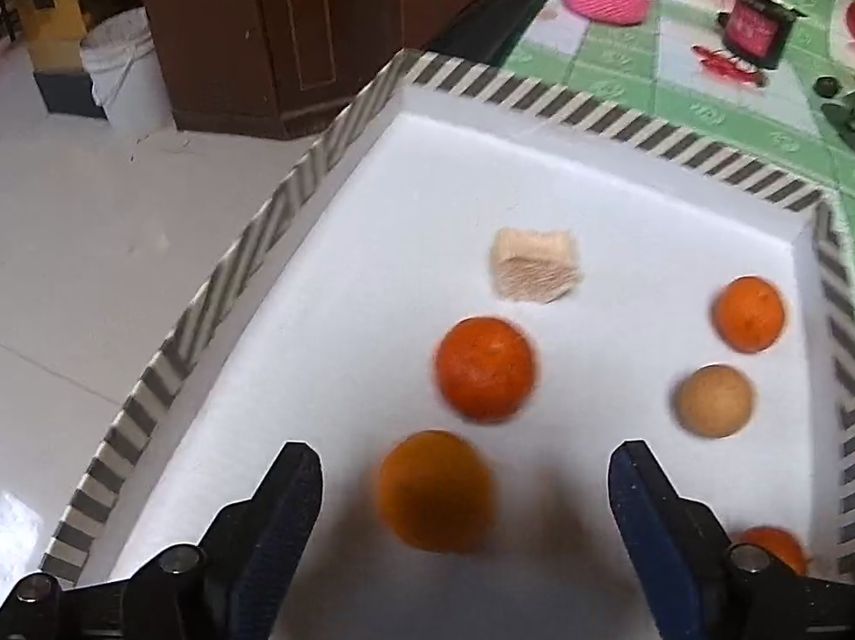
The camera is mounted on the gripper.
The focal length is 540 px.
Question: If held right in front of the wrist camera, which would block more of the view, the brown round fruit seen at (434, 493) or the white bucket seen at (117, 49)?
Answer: the white bucket

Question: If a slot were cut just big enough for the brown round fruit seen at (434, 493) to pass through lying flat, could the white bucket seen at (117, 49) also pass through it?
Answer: no

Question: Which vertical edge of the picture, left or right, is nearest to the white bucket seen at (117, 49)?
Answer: left

